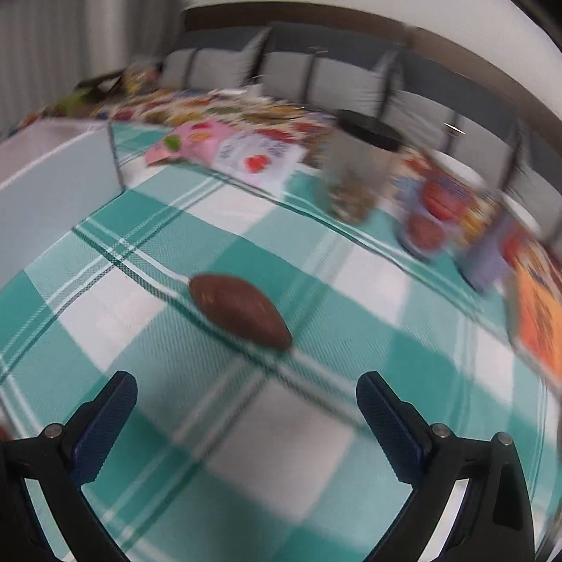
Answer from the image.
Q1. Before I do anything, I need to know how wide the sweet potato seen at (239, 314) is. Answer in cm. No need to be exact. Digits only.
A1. 4

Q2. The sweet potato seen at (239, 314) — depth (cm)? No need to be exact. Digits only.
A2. 18

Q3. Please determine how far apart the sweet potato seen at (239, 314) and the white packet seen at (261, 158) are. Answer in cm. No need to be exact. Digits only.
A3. 24

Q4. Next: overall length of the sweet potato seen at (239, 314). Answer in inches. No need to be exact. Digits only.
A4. 3

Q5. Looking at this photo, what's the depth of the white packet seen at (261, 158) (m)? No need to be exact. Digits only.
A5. 0.31

